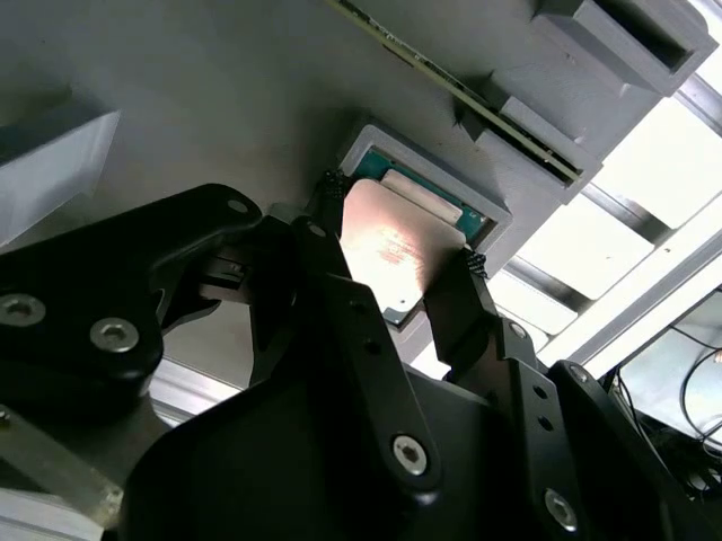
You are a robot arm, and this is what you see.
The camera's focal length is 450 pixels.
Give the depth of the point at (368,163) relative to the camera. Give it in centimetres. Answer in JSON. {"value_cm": 13.7}
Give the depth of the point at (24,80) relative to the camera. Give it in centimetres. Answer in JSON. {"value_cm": 13.6}
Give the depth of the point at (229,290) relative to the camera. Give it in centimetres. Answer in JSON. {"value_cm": 10.5}
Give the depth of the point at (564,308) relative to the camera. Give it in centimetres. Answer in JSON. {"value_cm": 18.9}
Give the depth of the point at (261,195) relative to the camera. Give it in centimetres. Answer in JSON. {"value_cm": 15.6}
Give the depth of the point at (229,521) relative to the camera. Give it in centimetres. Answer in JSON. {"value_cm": 5.3}
